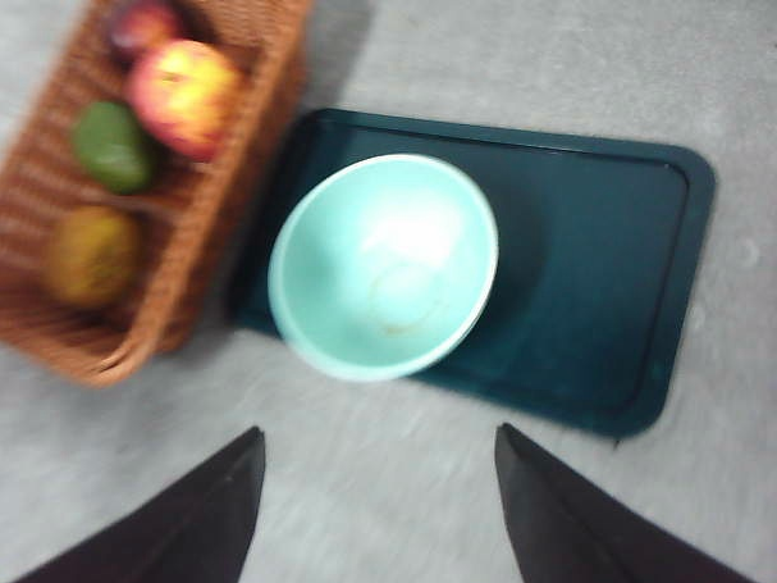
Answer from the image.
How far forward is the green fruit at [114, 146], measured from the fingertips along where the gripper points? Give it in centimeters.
28.9 cm
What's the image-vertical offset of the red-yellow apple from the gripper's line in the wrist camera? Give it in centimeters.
up 6.5 cm
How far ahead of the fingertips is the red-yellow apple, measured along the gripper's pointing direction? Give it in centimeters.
27.3 cm
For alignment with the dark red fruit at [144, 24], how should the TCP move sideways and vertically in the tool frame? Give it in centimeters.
left 16.1 cm, up 10.8 cm
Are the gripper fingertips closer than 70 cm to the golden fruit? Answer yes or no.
yes
